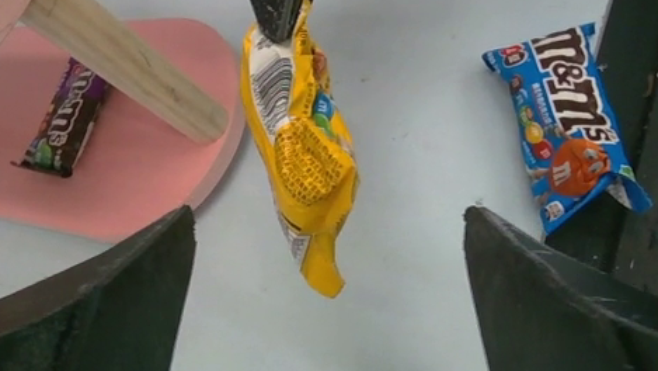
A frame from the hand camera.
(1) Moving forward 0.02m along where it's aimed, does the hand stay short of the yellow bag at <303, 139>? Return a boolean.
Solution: true
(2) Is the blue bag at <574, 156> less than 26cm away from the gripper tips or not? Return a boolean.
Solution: true
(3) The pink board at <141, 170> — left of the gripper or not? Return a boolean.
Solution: true
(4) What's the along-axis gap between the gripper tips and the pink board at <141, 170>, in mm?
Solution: 152mm
